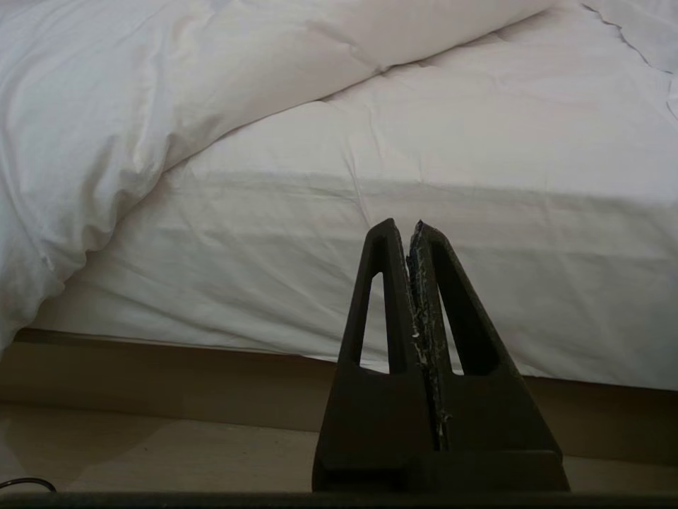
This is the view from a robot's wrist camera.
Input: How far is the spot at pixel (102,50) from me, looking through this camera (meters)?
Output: ~0.497 m
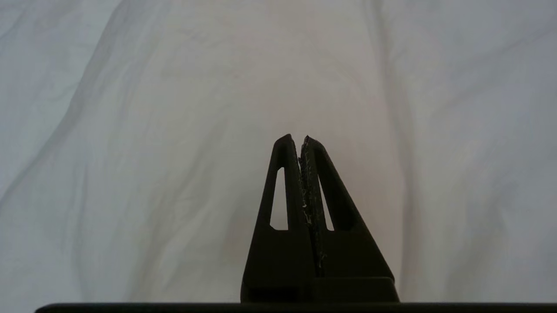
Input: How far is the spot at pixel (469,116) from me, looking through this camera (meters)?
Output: ~0.211 m
